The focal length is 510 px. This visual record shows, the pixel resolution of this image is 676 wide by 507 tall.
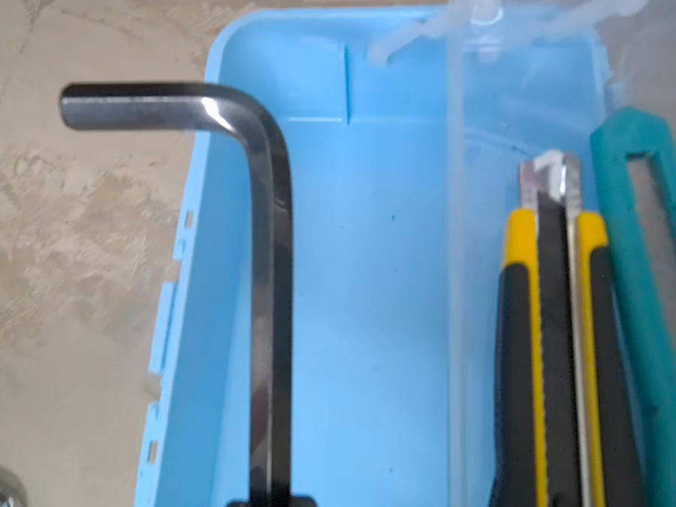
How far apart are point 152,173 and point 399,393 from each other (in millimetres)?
175

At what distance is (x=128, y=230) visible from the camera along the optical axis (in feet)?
0.898

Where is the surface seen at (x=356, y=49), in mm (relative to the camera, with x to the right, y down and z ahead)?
(7, -87, 233)

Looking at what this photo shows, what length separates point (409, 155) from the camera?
10.84 inches

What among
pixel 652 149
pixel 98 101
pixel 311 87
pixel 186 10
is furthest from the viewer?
pixel 186 10

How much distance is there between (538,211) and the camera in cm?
17.6

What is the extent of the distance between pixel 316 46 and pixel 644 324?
16.3cm

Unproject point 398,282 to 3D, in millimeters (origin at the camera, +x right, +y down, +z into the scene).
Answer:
(27, 13, 255)

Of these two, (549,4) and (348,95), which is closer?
(549,4)

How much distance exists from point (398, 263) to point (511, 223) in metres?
0.088

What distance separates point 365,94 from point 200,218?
0.369ft

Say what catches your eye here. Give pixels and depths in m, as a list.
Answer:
- light-blue case (366,287): 0.254 m
- black hex key (278,287): 0.093 m

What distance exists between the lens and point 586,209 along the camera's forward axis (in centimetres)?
18.2

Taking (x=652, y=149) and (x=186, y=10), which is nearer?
(x=652, y=149)

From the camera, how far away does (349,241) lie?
10.32 inches

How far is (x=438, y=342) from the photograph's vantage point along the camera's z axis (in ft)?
0.805

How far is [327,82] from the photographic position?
253mm

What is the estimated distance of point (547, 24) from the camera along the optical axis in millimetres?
200
